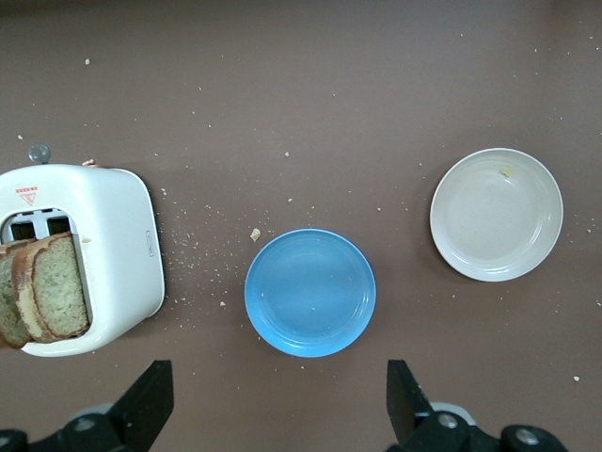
distance between the spot at (161, 355) and the beige plate at pixel (497, 215): 568 millimeters
depth to the beige plate at pixel (497, 215): 546 millimeters
d(the spot at (279, 309), the white toaster at pixel (113, 245)): 257 millimeters
the white toaster at pixel (113, 245) vs the blue plate at pixel (310, 293) nearer: the white toaster
the spot at (476, 317) depth value: 572 millimeters
